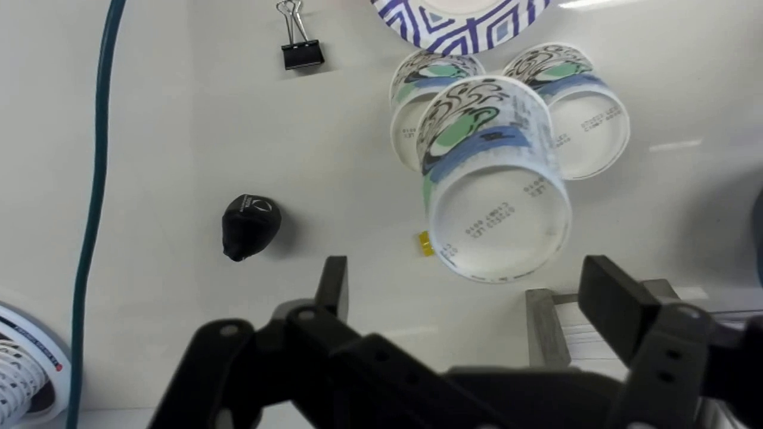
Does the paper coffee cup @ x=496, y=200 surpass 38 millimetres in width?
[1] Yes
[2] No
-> 1
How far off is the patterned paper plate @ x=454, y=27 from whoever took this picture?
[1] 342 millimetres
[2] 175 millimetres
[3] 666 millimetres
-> 1
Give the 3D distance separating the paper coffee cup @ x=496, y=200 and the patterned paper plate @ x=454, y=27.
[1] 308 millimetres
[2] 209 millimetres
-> 2
